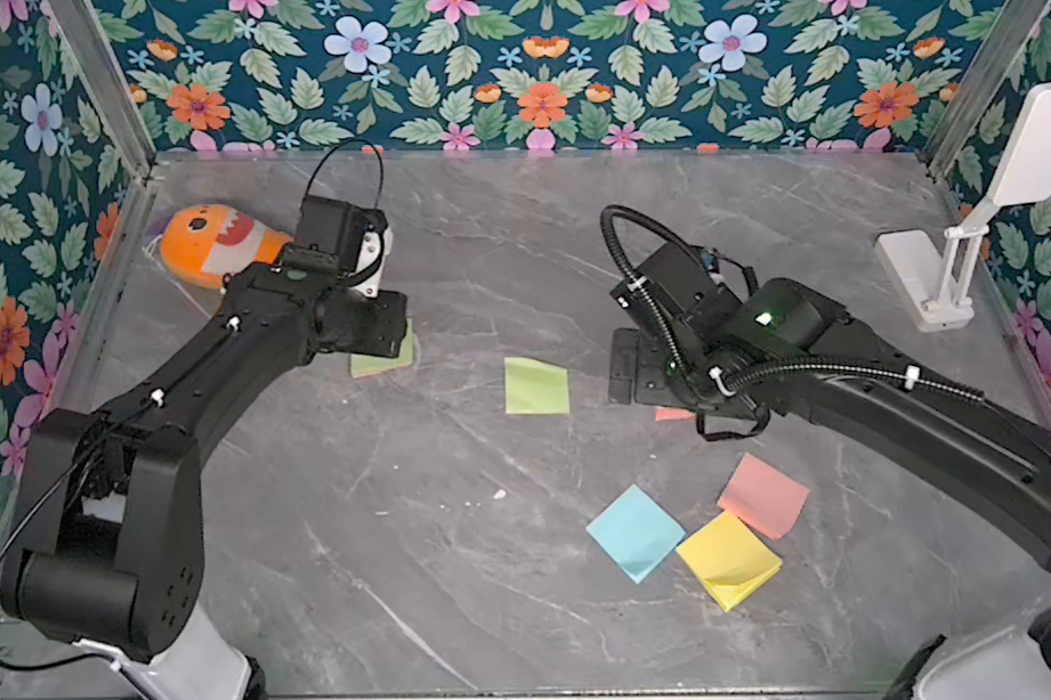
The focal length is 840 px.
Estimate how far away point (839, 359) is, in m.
0.53
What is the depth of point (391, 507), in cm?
90.3
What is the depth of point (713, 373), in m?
0.56
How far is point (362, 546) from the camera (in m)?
0.88
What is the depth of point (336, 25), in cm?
109.6
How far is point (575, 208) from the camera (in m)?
1.17
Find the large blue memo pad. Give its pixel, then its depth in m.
(637, 531), 0.882 m
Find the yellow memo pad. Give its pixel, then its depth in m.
(728, 560), 0.858 m
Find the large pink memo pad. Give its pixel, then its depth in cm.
(762, 497), 90.1 cm
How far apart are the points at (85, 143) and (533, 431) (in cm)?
71.8
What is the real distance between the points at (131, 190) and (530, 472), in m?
0.74
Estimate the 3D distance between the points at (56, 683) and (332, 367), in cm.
40.5
